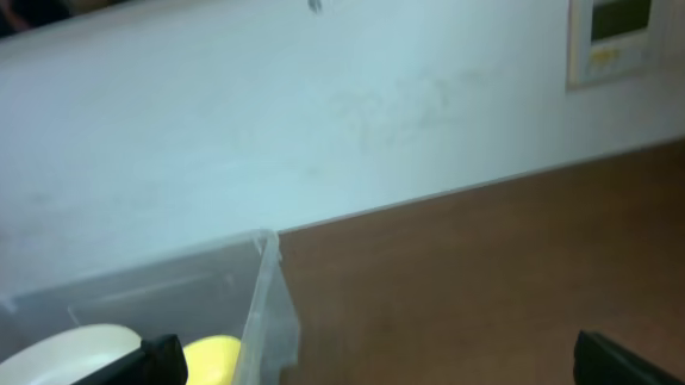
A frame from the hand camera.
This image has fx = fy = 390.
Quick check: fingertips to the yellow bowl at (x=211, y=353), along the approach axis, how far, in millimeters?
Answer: 233 mm
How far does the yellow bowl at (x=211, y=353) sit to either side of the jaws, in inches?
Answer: 6.6 in to the left
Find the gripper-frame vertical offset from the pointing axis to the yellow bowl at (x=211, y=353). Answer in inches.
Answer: 9.0 in down
